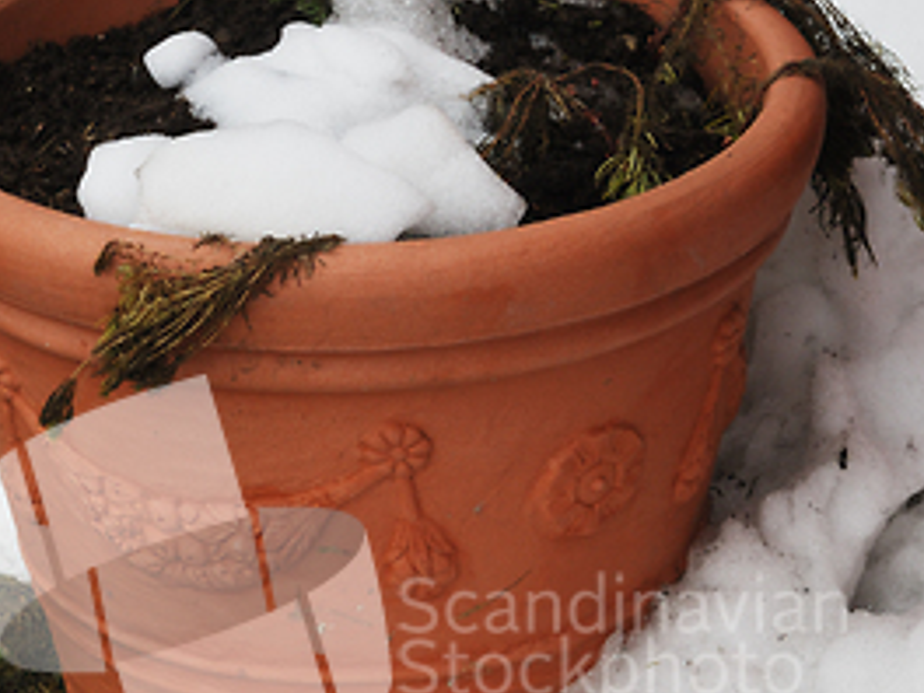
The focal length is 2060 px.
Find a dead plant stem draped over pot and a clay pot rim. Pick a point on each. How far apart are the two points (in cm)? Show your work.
Dead plant stem draped over pot: at (176, 309), depth ≈ 77.5 cm
Clay pot rim: at (362, 267), depth ≈ 78.1 cm
Difference across the image ≈ 7.2 cm
Depth difference = 78.1 - 77.5 = 0.6 cm
Straight-line distance = √(difference across the image² + depth difference²) = √(7.2² + 0.6²) = 7.2 cm
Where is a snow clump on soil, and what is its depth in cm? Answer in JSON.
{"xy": [334, 106], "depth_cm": 88.4}
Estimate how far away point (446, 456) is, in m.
0.850
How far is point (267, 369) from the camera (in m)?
0.808
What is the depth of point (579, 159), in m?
0.884
